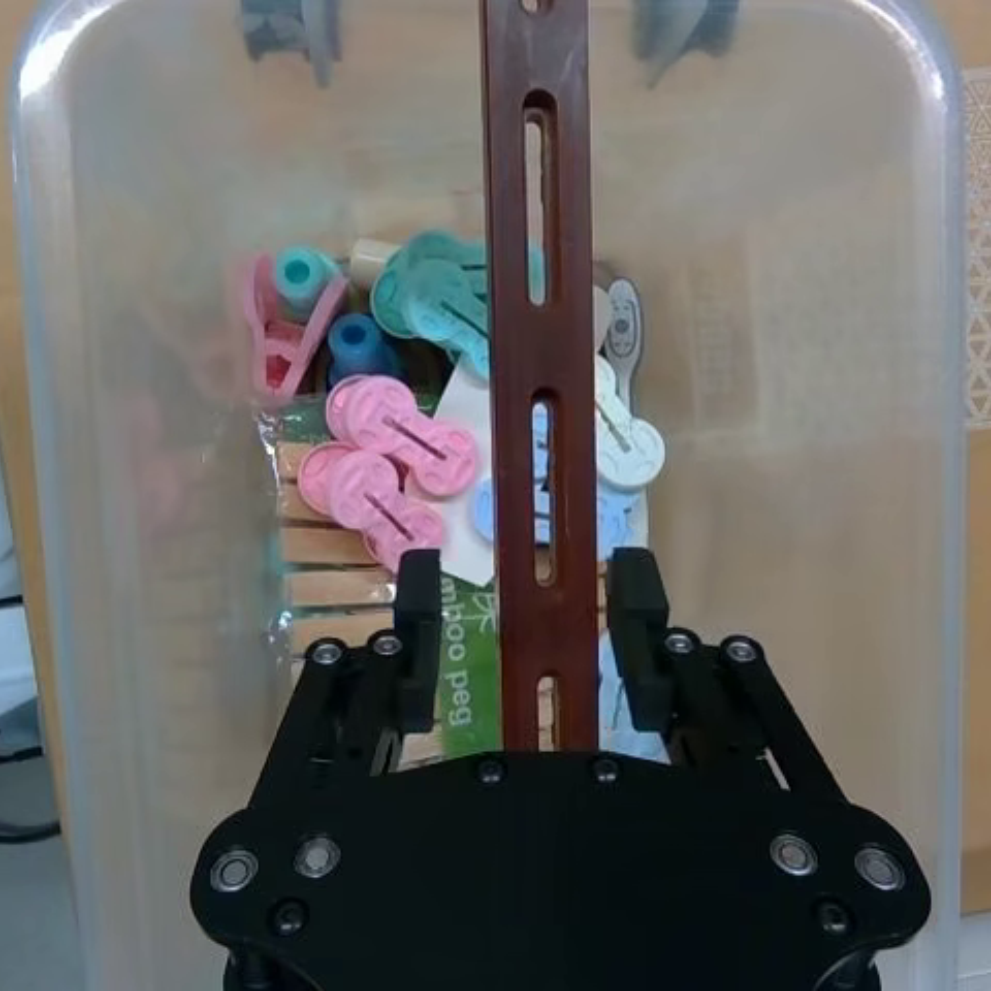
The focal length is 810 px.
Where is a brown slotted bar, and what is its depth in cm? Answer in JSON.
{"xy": [537, 67], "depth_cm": 14.8}
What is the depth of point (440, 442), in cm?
27.4
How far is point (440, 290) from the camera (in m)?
0.267
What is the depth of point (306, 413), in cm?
29.7
